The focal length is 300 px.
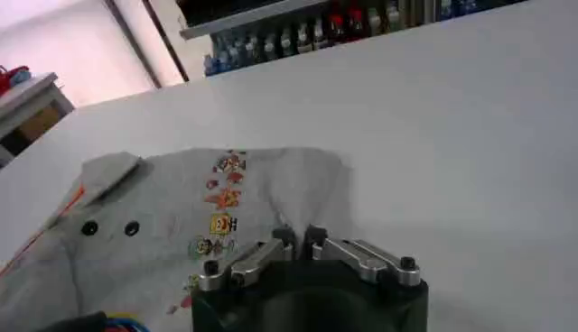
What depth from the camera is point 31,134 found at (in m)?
1.56

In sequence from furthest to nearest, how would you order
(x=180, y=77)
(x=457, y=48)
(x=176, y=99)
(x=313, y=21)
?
(x=180, y=77) → (x=313, y=21) → (x=176, y=99) → (x=457, y=48)

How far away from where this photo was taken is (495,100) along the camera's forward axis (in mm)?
284

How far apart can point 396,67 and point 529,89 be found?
0.15m

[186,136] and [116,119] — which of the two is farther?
[116,119]

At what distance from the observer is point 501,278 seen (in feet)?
0.55

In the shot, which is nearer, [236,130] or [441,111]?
[441,111]

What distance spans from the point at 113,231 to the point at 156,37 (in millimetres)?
1981

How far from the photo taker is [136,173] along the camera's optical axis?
1.059ft

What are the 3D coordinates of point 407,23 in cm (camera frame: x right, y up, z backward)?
(43.4, 55.9, -111.6)

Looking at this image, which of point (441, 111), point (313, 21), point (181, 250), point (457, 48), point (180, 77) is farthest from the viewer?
point (180, 77)

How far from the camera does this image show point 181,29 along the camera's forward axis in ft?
4.00

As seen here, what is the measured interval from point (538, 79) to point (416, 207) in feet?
0.66

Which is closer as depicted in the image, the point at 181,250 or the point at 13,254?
the point at 181,250

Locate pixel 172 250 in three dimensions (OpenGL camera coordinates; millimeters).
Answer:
(-96, -63, -237)

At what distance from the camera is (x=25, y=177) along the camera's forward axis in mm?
453

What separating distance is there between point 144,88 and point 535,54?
7.606ft

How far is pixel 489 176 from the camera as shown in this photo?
224mm

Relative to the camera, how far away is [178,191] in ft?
0.93

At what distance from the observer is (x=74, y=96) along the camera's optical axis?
2264 millimetres

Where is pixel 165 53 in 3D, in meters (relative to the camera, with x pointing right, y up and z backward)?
(-0.835, 0.775, -1.954)

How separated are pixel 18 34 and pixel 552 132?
2822mm

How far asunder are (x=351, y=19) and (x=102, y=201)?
3.693 ft
